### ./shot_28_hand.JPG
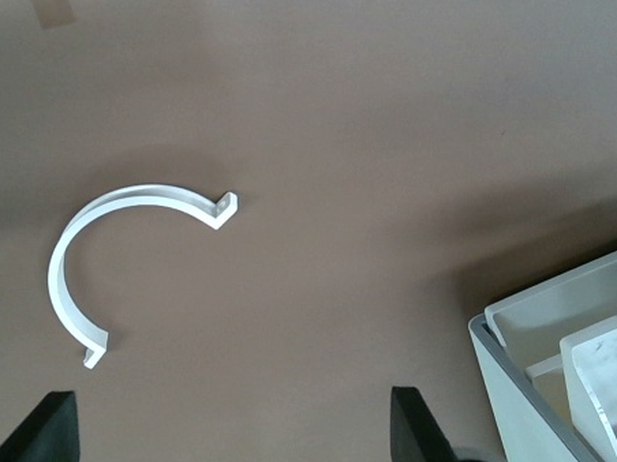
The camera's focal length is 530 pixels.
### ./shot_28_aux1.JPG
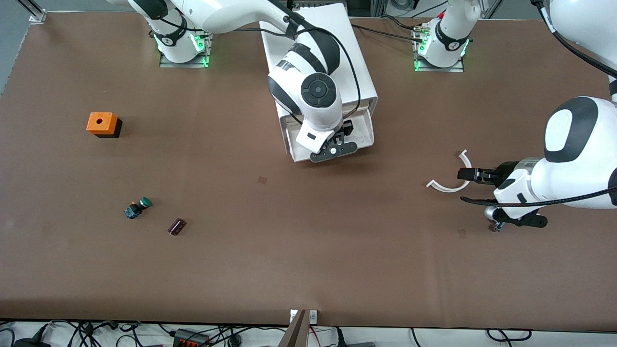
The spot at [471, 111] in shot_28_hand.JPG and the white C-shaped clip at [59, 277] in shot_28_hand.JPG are 36 cm apart.
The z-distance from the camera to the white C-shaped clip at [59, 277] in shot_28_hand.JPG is 41 cm.
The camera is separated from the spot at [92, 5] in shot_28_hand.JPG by 34 cm.
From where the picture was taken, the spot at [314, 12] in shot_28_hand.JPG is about 38 cm away.
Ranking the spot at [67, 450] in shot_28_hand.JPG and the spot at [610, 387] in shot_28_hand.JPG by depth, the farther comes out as the spot at [610, 387] in shot_28_hand.JPG.
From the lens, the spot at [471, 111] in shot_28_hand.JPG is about 44 cm away.
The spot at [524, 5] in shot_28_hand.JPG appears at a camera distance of 41 cm.
